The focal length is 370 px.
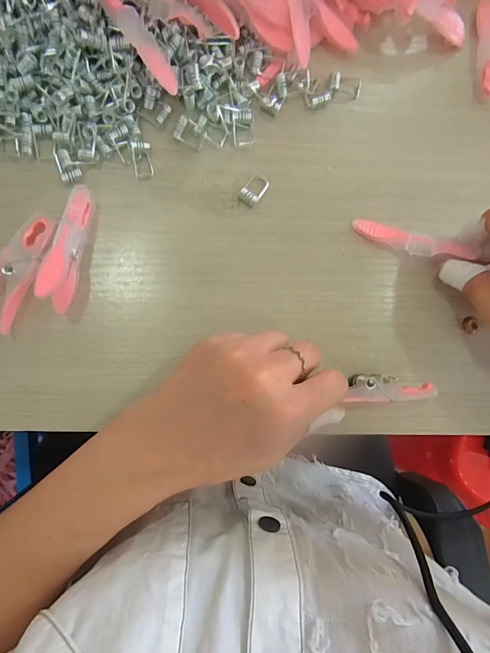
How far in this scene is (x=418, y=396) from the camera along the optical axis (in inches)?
9.20

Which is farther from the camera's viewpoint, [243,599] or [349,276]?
[349,276]

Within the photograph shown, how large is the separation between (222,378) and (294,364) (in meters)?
0.040

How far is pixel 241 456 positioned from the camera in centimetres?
19.1

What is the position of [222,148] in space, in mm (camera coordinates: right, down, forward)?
(-17, -123, 267)

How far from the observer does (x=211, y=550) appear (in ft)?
0.696

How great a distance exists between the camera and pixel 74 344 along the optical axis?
0.791ft

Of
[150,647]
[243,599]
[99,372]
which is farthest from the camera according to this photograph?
[99,372]

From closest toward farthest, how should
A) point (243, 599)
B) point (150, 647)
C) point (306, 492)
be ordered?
point (150, 647) < point (243, 599) < point (306, 492)

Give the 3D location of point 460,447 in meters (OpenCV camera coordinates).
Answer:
(0.309, 0.177, 0.546)

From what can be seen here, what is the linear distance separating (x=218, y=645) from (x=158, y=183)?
0.272 meters

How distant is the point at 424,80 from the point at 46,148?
0.903 feet

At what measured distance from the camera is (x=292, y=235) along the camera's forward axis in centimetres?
26.2

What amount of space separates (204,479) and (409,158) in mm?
262

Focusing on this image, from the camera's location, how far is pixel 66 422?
233mm

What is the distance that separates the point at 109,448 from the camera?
19.4 centimetres

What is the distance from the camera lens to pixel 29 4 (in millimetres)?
241

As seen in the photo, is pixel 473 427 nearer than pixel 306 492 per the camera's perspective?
Yes

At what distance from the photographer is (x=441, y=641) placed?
7.06 inches

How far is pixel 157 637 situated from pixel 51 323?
0.188m

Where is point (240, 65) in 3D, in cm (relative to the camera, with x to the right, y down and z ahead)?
(-0.4, -17.9, 26.7)

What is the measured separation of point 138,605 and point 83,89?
0.310 m

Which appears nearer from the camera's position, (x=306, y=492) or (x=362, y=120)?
(x=362, y=120)
